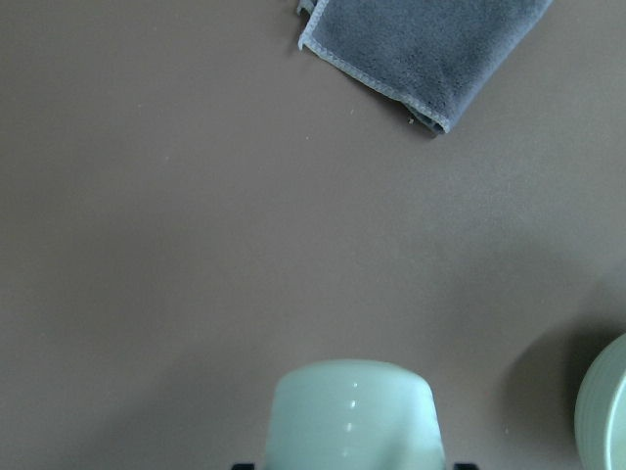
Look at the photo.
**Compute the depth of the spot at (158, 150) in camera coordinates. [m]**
~0.260 m.

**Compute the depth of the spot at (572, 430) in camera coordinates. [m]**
~0.282 m.

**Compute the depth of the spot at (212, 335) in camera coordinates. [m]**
~0.259 m.

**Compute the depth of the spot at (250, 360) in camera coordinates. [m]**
~0.260 m.

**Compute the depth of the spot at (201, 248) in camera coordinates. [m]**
~0.261 m.

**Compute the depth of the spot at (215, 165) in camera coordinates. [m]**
~0.264 m.

